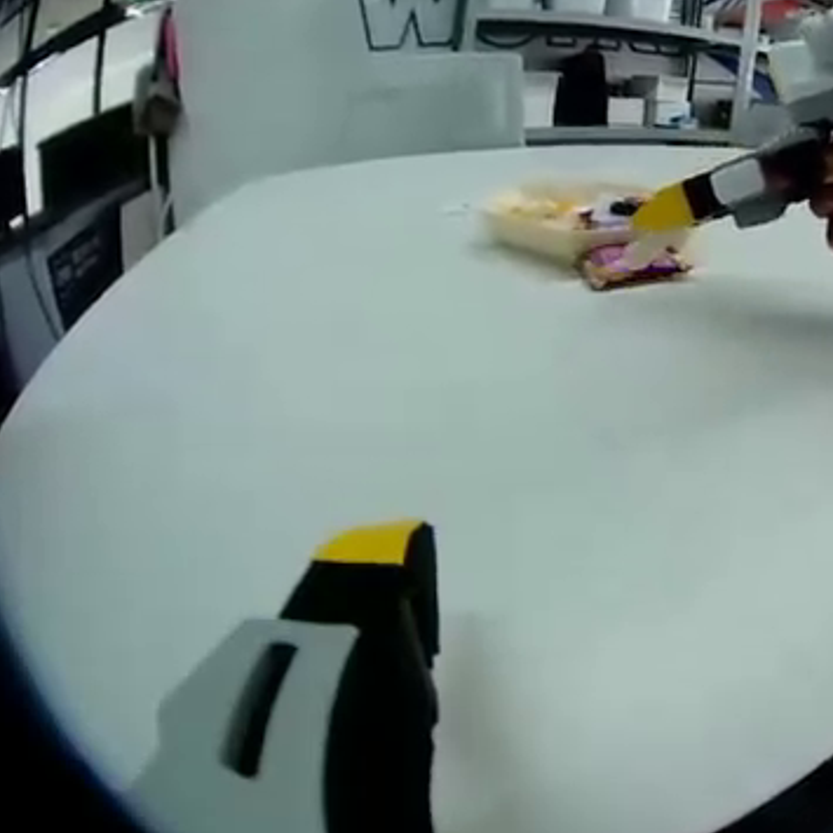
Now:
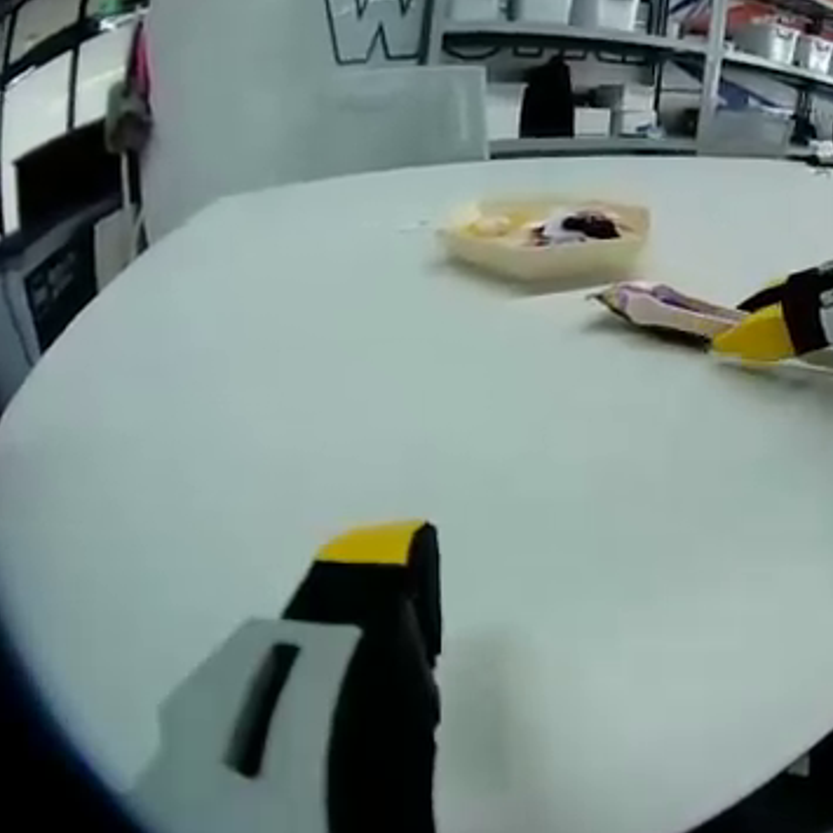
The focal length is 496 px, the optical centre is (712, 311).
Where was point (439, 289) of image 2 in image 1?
[481, 270]
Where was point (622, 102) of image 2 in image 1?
[656, 92]
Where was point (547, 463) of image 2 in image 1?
[598, 443]
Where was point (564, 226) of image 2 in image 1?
[612, 210]
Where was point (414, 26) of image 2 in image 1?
[447, 14]
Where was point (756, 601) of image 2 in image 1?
[810, 584]
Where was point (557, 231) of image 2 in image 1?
[605, 215]
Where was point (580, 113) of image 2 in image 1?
[614, 103]
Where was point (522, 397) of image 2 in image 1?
[570, 378]
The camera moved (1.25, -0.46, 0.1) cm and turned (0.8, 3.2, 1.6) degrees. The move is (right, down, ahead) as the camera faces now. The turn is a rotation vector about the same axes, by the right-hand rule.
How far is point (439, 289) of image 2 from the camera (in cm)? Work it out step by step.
In image 1: (481, 270)
Lens distortion: too large to triangulate
Depth by eye ≈ 34.7 cm
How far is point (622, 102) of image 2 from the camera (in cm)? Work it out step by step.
In image 1: (656, 92)
Lens distortion: too large to triangulate
Depth by eye ≈ 244.6 cm
